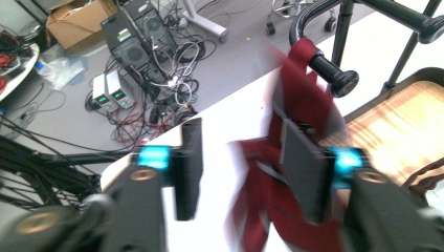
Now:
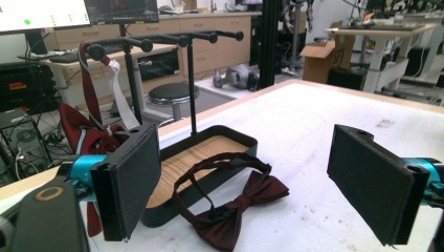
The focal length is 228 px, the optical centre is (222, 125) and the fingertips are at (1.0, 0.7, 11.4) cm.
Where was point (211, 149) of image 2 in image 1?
[414, 111]
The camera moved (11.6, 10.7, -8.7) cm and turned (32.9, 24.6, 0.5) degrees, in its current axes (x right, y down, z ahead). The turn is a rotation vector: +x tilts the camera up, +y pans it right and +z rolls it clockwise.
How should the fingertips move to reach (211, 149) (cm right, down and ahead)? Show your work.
Same point in image 1: (414, 111)
Lens distortion: small
Without the rotation = (414, 111) rotated by (-32.9, -24.6, -0.5) degrees = (297, 241)
Disparity in y = 241 - 149 = 92 px
Pixels from centre = 241 - 125 = 116 px
Depth = (focal length × move down - pixels from centre × move ahead) / disparity = (228 × 10.7 - 116 × (-8.7)) / 92 = (2439.6 - (-1009.2)) / 92 = 3448.8 / 92 = 37.5 cm
Right of the camera = (x - centre x) × depth / focal length = (211 - 222) × 37.5 / 228 = -1.8 cm
Down from the camera = (y - centre y) × depth / focal length = (149 - 125) × 37.5 / 228 = 3.9 cm
Offset = (right, down, depth) - fingertips = (-1.8, 3.9, 37.5) - (1.0, 0.7, 11.4) = (-2.8, 3.2, 26.1) cm
Is that point where the fingertips would close? no
